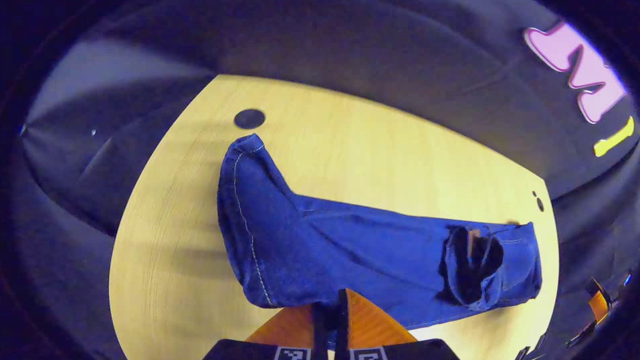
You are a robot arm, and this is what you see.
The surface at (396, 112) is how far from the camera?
approximately 40 centimetres
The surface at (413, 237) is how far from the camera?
approximately 28 centimetres
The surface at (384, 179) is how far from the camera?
approximately 33 centimetres
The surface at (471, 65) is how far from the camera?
approximately 21 centimetres
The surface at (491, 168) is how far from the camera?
approximately 40 centimetres
